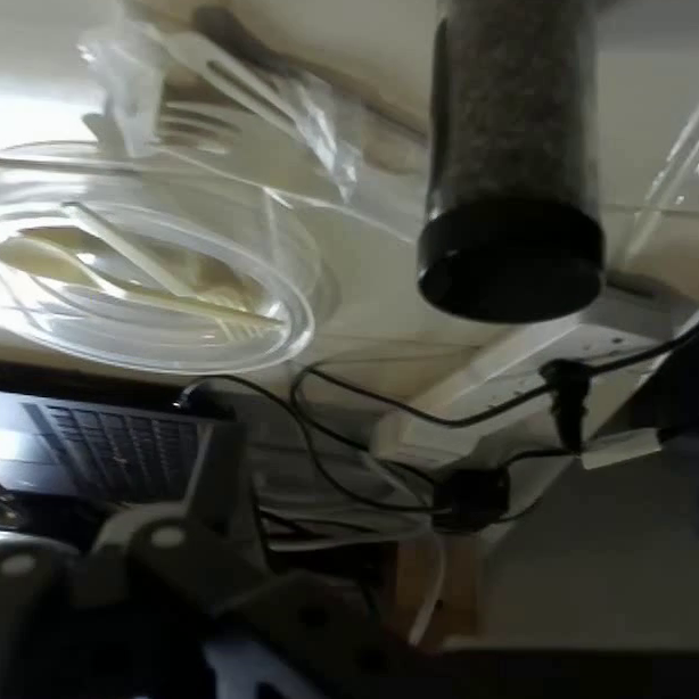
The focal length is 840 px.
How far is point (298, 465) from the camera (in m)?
0.688
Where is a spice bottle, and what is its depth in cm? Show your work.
Location: (517, 120)
Edge pixels: (432, 136), (592, 136)
Size in the image = 592 - 432 = 160 px
True size: about 3.8 cm
Depth = focal length * true size / size in the image = 840 * 3.8 / 160 = 19.9 cm
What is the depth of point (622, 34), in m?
0.239
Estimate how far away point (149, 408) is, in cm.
57.5
